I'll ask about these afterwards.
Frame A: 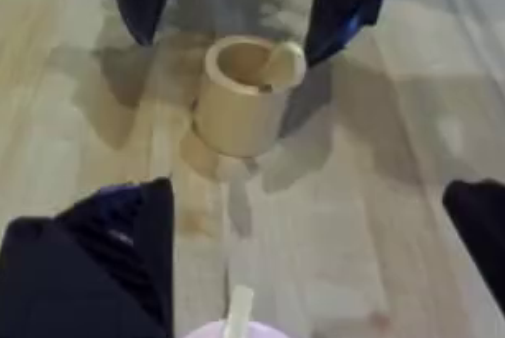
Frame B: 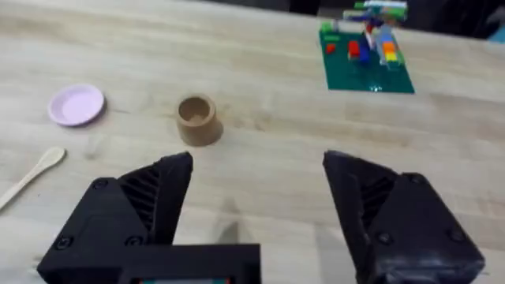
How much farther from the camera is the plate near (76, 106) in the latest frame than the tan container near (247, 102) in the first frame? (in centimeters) 8.4 centimeters
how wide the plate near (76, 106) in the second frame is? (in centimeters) 8.2 centimeters
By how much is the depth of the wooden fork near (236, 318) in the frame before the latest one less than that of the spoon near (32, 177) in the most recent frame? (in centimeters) 8.2 centimeters
